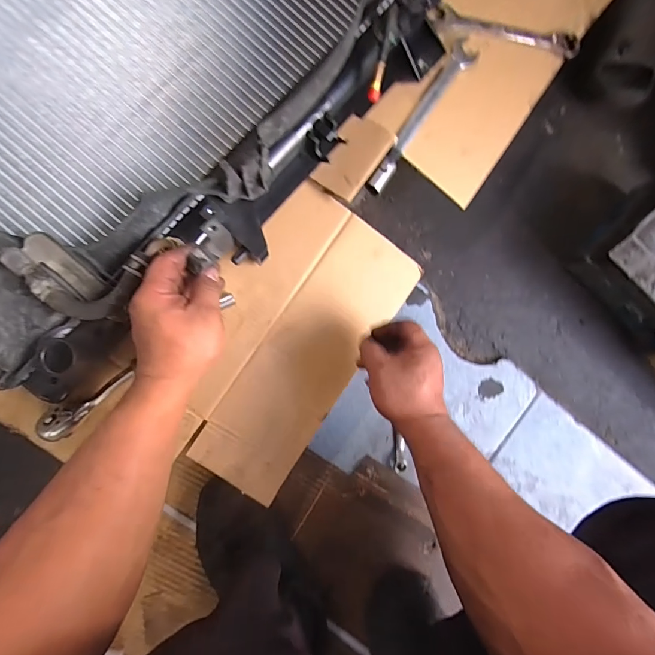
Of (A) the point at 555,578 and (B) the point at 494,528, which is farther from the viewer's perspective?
(B) the point at 494,528

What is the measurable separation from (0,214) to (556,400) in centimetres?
75.3

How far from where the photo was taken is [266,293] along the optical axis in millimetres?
474

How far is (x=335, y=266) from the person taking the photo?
482 millimetres

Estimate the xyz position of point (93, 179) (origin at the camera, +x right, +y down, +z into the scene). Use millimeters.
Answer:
(-245, -155, 417)

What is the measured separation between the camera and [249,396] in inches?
18.70

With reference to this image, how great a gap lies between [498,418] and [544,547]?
0.324 meters

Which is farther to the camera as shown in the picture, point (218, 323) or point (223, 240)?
point (223, 240)

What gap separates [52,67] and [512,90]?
554mm

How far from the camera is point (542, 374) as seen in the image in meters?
0.617

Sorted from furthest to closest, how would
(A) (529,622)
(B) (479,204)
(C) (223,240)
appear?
(B) (479,204) → (C) (223,240) → (A) (529,622)

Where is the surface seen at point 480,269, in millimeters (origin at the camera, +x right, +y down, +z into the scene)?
(235, -90, 611)

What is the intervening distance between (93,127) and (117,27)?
115 millimetres

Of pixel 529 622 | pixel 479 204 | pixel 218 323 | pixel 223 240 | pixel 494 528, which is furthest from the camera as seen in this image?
pixel 479 204

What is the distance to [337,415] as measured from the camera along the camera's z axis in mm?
566

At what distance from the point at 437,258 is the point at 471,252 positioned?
0.176 ft

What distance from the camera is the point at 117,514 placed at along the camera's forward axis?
0.288m

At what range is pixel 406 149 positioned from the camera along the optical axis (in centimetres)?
50.5

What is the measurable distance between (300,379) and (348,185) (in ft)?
0.784

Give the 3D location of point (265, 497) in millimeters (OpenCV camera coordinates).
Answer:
(-74, 204, 477)

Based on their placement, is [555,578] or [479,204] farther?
[479,204]

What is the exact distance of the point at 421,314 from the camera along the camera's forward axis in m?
0.589

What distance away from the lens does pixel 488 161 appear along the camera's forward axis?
0.529m
